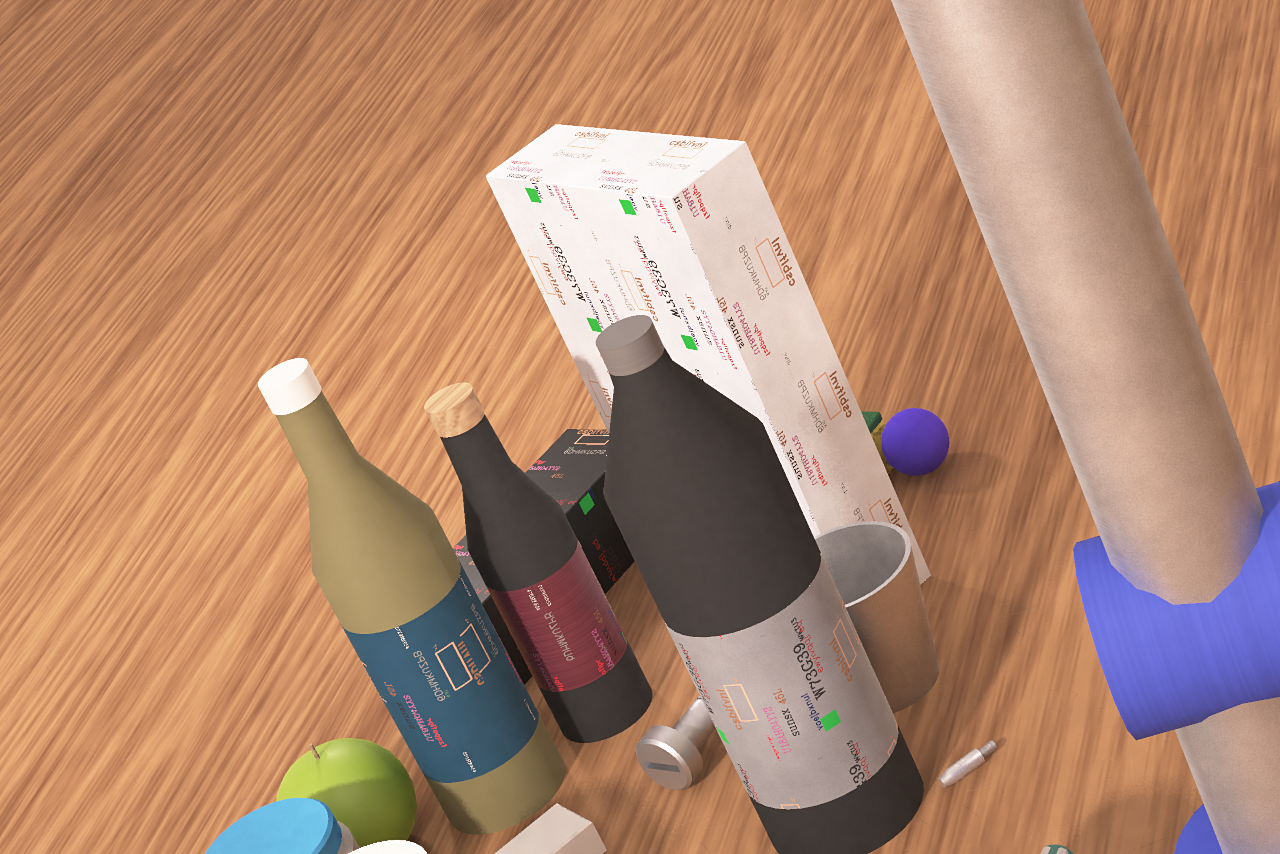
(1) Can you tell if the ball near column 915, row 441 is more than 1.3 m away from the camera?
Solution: Yep
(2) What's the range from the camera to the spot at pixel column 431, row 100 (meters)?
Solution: 2.75 m
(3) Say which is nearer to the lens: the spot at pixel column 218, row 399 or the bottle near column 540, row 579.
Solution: The bottle near column 540, row 579
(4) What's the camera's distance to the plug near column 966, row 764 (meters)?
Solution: 1.47 m
